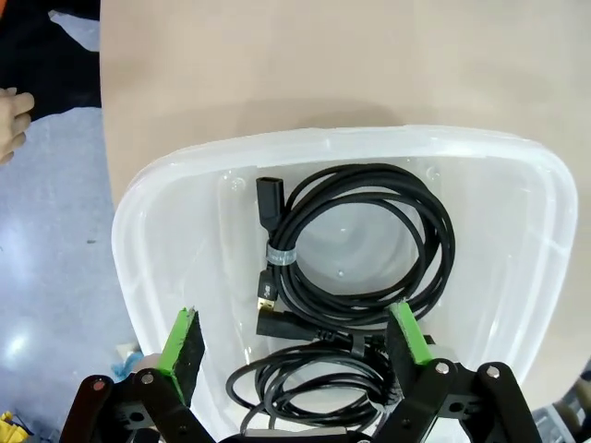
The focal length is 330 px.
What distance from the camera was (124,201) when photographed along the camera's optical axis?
0.365 feet

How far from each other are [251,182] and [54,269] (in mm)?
1535

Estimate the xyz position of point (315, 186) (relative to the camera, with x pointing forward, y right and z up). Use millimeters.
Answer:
(202, 12, 25)

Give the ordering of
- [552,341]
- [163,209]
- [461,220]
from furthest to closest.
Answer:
[552,341], [461,220], [163,209]

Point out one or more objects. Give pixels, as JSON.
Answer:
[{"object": "clear tub", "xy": [123, 242]}]

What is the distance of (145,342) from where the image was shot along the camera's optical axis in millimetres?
144

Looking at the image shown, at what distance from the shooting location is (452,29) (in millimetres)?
189

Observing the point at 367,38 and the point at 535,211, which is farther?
the point at 367,38

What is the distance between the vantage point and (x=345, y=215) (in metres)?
0.230

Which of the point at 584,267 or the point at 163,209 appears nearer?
the point at 163,209

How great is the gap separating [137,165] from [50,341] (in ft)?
6.247

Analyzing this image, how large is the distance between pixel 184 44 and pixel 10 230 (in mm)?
1639

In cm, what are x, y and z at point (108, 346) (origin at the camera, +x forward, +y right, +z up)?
(145.9, -95.3, -60.5)

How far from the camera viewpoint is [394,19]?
188 millimetres

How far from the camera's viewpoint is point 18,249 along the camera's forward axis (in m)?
1.234

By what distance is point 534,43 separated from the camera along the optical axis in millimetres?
188

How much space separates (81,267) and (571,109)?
5.302 ft

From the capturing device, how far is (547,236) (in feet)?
0.444
